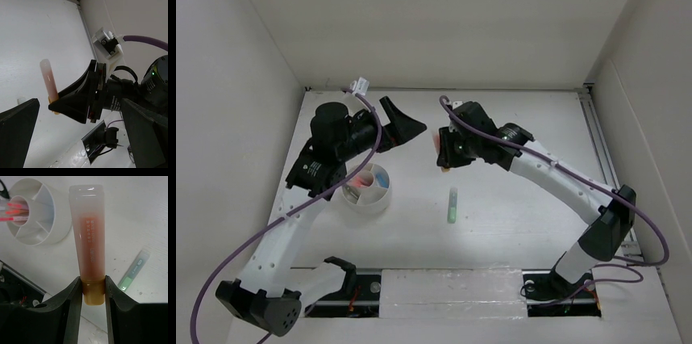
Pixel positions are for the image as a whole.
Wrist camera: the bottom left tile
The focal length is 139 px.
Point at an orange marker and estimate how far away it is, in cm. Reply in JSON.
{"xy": [89, 232], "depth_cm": 10.6}
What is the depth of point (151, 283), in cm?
34.0
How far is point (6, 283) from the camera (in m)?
0.496
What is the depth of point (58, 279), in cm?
42.7
